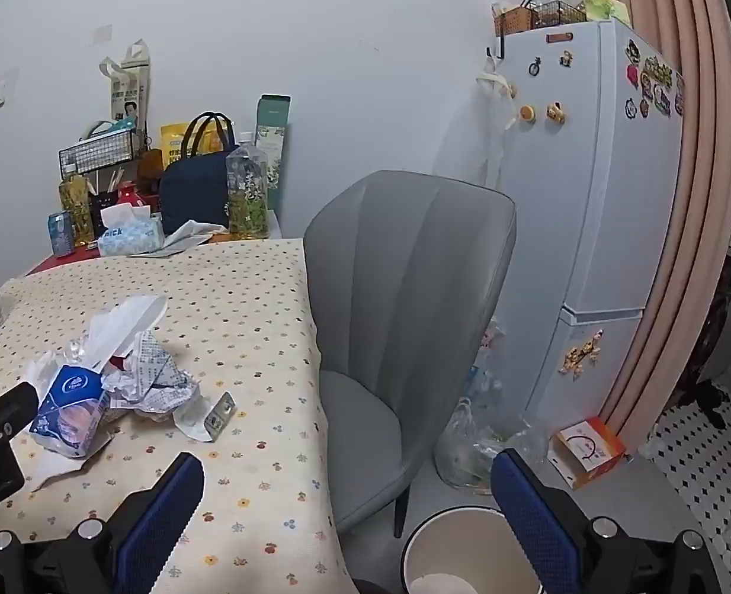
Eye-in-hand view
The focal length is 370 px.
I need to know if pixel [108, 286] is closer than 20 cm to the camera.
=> no
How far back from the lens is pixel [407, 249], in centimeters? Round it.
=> Roughly 72 cm.
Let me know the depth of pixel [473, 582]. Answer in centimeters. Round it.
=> It's about 56 cm away.
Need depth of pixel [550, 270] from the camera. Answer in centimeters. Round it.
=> Maybe 98 cm.
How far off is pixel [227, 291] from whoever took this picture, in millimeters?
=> Depth: 499 mm.
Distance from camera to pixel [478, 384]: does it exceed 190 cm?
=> no
